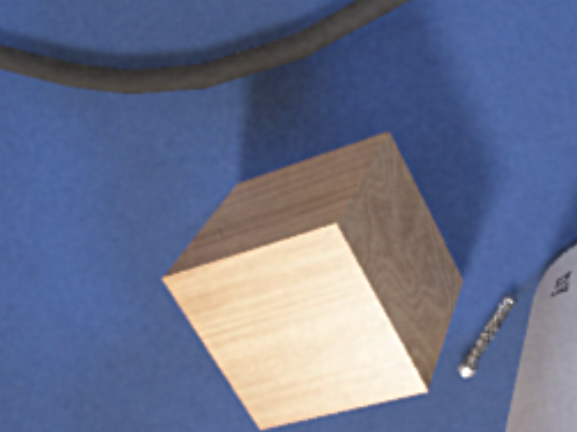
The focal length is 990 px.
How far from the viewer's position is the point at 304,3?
21.4cm

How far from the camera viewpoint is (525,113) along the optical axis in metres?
0.210

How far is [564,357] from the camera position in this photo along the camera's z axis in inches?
7.10

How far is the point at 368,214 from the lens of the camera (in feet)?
0.662

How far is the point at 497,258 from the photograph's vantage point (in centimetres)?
23.0
